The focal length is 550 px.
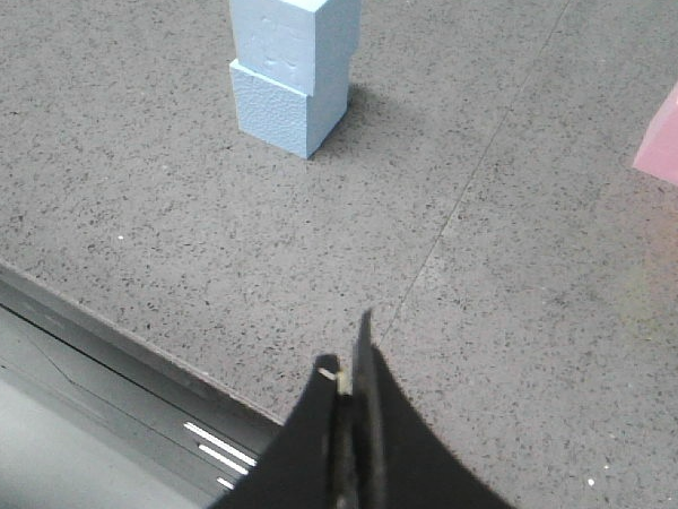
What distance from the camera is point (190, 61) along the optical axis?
17.95 inches

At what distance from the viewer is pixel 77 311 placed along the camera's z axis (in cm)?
33.4

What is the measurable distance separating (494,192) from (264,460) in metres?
0.35

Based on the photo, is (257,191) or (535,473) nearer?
(535,473)

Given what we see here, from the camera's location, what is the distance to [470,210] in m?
0.38

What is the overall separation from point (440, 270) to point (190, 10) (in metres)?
0.33

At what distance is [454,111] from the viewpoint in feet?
1.44

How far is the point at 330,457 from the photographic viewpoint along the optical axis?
80mm

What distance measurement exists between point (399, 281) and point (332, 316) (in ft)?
0.16

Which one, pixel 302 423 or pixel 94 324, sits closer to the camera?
pixel 302 423

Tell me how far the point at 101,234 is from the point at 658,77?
46.1 centimetres

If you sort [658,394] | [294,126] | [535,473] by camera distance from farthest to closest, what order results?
[294,126] → [658,394] → [535,473]

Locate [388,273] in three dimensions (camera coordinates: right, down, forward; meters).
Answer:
(0.031, 0.012, 0.353)

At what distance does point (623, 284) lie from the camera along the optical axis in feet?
1.17

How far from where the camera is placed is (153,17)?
485 millimetres

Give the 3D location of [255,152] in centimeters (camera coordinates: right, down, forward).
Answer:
(-6.1, -7.5, 40.4)

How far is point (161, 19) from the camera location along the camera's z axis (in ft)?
1.59

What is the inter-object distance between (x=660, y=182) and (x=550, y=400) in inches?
7.90

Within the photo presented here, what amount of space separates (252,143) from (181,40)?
0.14 meters

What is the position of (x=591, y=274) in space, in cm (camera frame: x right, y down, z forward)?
(16.2, 1.3, 36.0)

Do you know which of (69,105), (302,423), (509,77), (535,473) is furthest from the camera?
(509,77)

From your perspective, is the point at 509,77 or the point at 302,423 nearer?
the point at 302,423

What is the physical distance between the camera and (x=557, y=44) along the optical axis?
1.619ft
